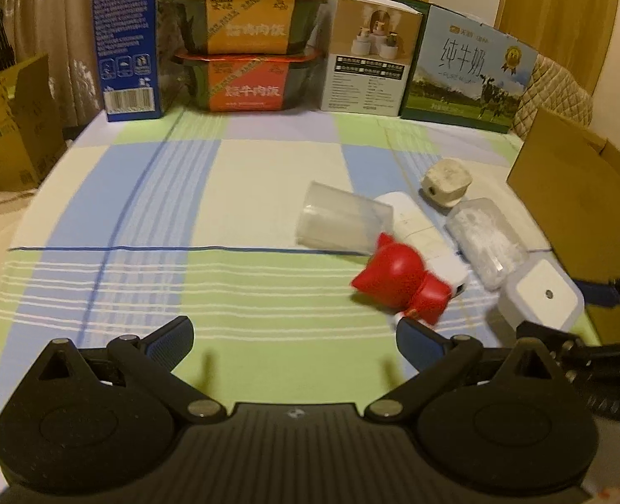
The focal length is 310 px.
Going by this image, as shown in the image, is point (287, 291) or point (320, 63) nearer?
point (287, 291)

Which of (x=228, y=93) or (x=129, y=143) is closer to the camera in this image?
(x=129, y=143)

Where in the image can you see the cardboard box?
(573, 196)

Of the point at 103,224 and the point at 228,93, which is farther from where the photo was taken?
the point at 228,93

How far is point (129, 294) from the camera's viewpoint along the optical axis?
19.5cm

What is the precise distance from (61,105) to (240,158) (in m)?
1.53

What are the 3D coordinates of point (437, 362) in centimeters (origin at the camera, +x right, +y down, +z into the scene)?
(3.8, 3.2, 8.2)

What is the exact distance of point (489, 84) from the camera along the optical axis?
420 mm

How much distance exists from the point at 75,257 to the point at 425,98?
1.671 ft

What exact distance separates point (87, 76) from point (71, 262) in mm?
1436

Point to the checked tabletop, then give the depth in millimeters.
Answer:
(261,187), 291 millimeters

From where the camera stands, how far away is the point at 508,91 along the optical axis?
435 millimetres

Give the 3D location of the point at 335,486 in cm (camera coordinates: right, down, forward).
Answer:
(0.5, 3.9, 4.1)

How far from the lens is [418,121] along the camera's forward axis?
46.3 centimetres

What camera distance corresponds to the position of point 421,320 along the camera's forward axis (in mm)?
205

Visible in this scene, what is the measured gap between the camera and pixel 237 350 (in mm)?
183

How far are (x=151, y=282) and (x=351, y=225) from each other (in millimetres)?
155

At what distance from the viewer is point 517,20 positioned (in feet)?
1.43

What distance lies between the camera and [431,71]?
0.39 meters
